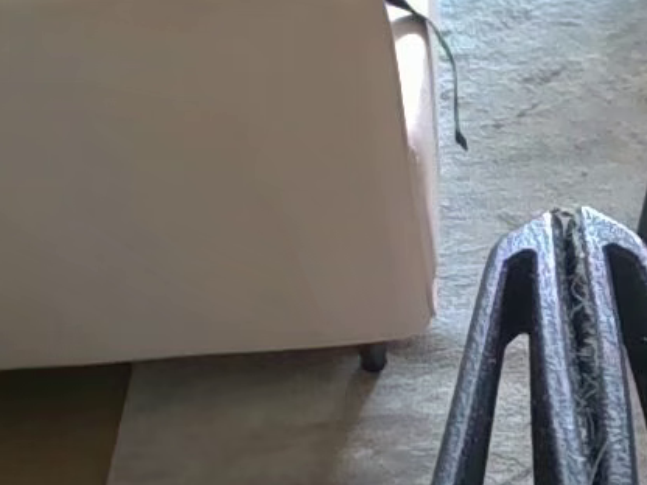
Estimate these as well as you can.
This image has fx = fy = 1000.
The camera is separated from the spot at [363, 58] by 90.6 centimeters.
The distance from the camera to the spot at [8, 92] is 95.8 centimeters.
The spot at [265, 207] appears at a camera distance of 105.0 centimeters.
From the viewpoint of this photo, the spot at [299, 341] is 122.0 centimeters away.
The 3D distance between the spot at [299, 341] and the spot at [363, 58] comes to 42.8 centimeters.
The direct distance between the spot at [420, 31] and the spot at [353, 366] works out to 46.4 centimeters.
